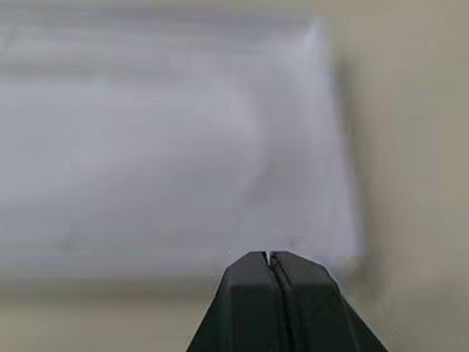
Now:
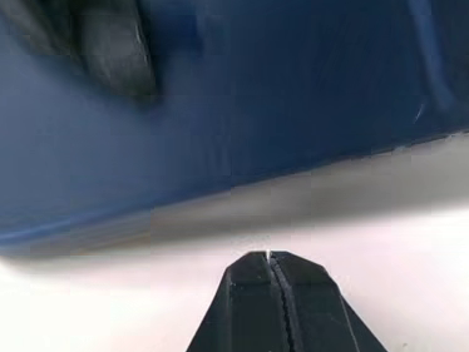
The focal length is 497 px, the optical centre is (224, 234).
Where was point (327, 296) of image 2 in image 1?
on the gripper
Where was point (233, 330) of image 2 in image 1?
on the gripper
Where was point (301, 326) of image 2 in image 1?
on the gripper
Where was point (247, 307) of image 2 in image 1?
on the gripper
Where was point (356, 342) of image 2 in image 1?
on the gripper
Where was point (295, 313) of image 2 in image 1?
on the gripper
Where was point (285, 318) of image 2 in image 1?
on the gripper
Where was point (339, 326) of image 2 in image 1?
on the gripper
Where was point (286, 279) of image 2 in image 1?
on the gripper
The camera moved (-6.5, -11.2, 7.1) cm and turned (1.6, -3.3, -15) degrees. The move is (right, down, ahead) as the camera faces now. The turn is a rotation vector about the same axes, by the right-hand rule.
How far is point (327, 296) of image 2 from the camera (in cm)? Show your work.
Same point in image 1: it moves with the camera, so can't triangulate
Depth ≈ 7.6 cm
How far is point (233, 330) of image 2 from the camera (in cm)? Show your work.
Same point in image 1: it moves with the camera, so can't triangulate
Depth ≈ 6.8 cm
